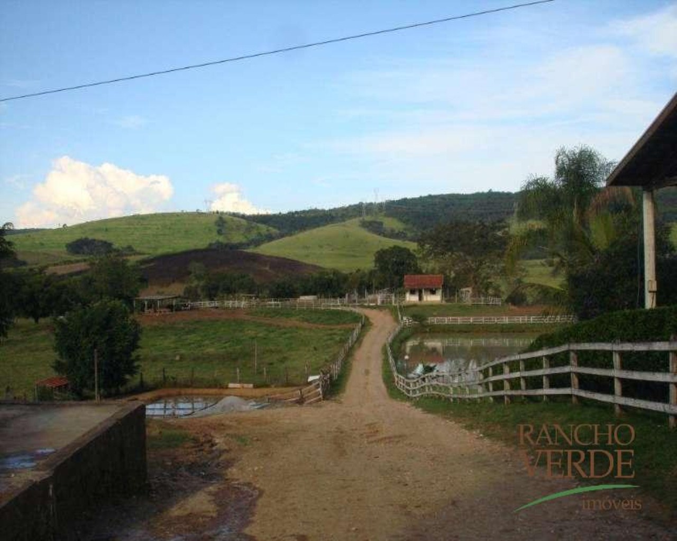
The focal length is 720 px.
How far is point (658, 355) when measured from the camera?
31.2 ft

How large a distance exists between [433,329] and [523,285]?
4021 centimetres

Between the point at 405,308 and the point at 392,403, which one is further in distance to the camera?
the point at 405,308

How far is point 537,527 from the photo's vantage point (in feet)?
21.1

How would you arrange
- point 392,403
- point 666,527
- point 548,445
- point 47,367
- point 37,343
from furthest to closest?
point 37,343 → point 47,367 → point 392,403 → point 548,445 → point 666,527

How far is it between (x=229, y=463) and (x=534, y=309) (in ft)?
195

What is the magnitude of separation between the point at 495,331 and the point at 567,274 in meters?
41.3

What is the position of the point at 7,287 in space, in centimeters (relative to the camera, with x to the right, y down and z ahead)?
(-1378, 72, 2983)

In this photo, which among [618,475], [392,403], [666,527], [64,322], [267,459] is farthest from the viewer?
[64,322]

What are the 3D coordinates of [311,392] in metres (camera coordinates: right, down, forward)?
(-1.08, 4.84, 28.44)

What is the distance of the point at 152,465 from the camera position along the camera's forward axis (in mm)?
10828

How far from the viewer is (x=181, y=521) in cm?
755

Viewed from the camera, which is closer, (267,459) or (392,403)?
(267,459)

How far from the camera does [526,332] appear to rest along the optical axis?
193ft

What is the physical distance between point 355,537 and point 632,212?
1626 cm

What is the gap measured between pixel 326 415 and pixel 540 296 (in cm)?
791

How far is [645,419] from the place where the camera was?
30.3 feet

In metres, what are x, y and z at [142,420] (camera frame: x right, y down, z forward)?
(-2.69, 2.06, 9.82)

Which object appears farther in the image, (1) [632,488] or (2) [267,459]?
(2) [267,459]

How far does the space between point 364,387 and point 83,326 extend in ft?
64.7

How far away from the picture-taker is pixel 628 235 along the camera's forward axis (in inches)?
700

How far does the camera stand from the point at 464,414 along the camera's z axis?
1551 cm

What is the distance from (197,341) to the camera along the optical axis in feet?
211
